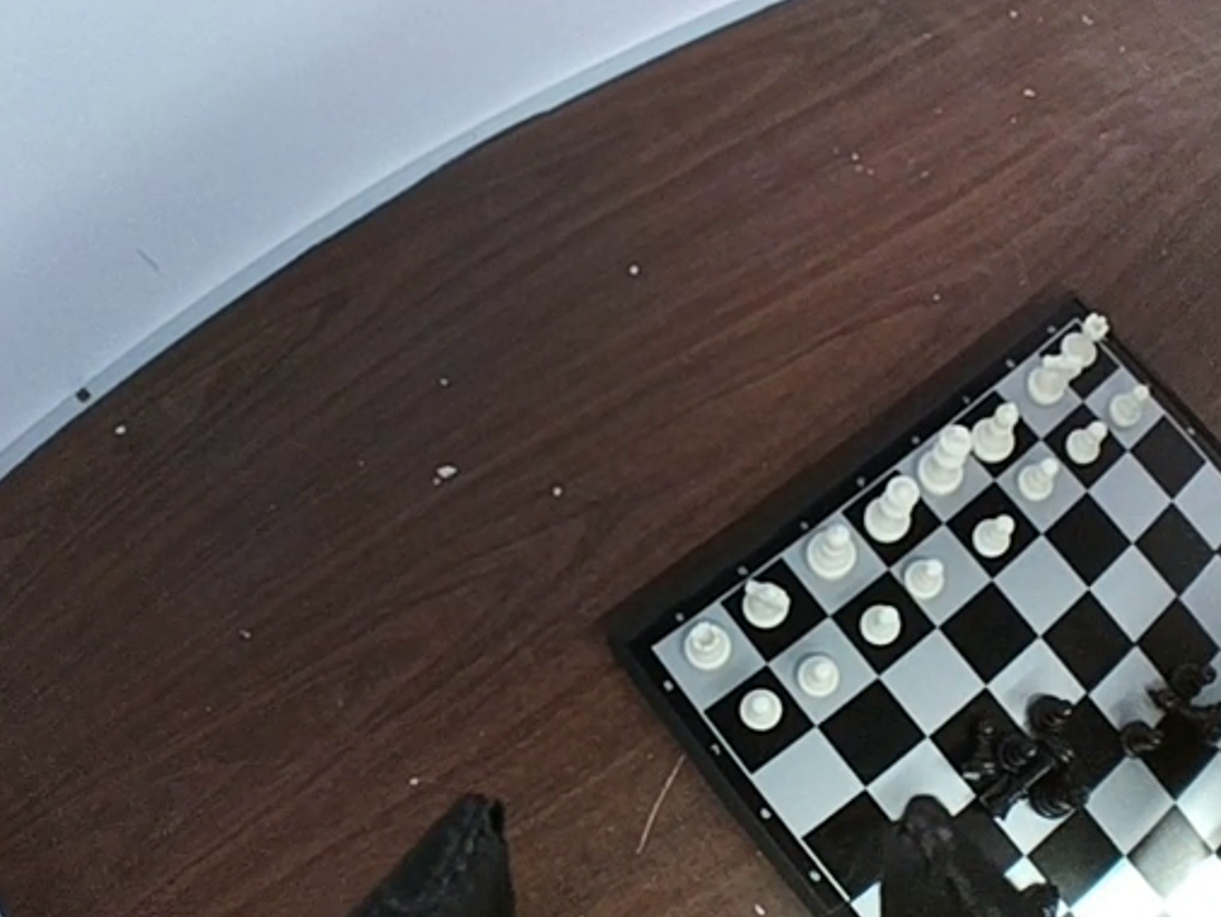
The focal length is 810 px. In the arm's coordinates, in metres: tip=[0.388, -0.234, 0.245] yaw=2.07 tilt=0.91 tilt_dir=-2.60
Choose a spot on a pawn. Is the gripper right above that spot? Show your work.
Pawn: pixel (1082, 447)
Where the gripper would land: (726, 816)
Error right in the picture ≈ 0.161 m
Error up in the picture ≈ 0.147 m
Picture right, in the arm's axes = (cos(yaw), sin(yaw)) = (cos(2.07), sin(2.07)) = (-0.479, 0.878)
Picture up, in the arm's axes = (-sin(yaw), cos(yaw)) = (-0.878, -0.479)
Move = error right × picture right + error up × picture up = 0.161 × (-0.479, 0.878) + 0.147 × (-0.878, -0.479) = (-0.206, 0.071) m
New position = tip + move = (0.388, -0.234) + (-0.206, 0.071) = (0.182, -0.163) m
Distance to move = √((-0.206)² + 0.071²) = 0.218 m
Lined up (within 0.02 m)? 0.218 ≥ 0.02, so no
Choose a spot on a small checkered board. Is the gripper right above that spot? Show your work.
Small checkered board: pixel (1152, 568)
Where the gripper would land: (726, 816)
Error right in the picture ≈ 0.189 m
Error up in the picture ≈ 0.092 m
Picture right, in the arm's axes = (cos(yaw), sin(yaw)) = (cos(2.07), sin(2.07)) = (-0.479, 0.878)
Picture up, in the arm's axes = (-sin(yaw), cos(yaw)) = (-0.878, -0.479)
Move = error right × picture right + error up × picture up = 0.189 × (-0.479, 0.878) + 0.092 × (-0.878, -0.479) = (-0.171, 0.122) m
New position = tip + move = (0.388, -0.234) + (-0.171, 0.122) = (0.217, -0.112) m
Distance to move = √((-0.171)² + 0.122²) = 0.210 m
Lined up (within 0.02 m)? 0.210 ≥ 0.02, so no
